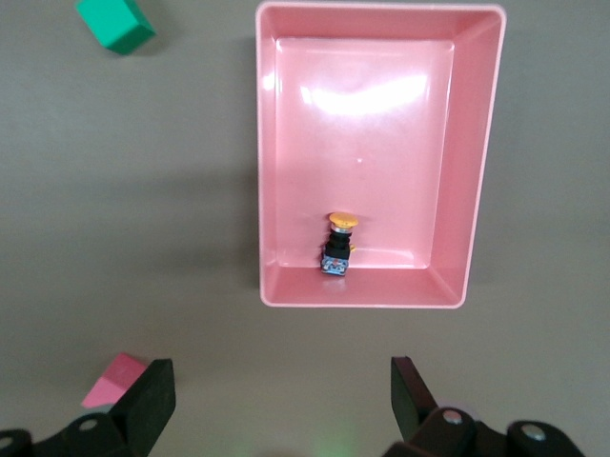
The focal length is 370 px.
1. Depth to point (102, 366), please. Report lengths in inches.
Approx. 22.6 in.
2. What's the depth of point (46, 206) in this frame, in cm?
Approx. 50.2 cm.
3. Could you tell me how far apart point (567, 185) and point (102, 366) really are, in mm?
Approx. 731 mm.
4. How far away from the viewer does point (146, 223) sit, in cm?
Approx. 50.9 cm.
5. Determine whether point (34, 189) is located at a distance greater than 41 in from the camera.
No.
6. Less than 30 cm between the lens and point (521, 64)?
No.
